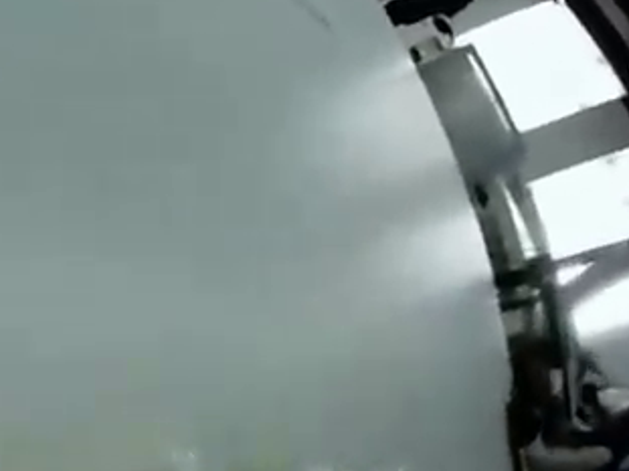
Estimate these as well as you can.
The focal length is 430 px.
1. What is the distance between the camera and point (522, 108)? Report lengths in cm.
Approx. 447.7 cm.
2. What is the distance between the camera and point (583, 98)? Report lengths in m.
Approx. 4.097 m.
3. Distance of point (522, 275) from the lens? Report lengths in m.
Approx. 0.838 m.
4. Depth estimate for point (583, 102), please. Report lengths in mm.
Approx. 4091 mm.
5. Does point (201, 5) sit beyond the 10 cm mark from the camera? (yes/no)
Yes.
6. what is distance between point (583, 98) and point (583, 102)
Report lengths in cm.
Approx. 5.6 cm.
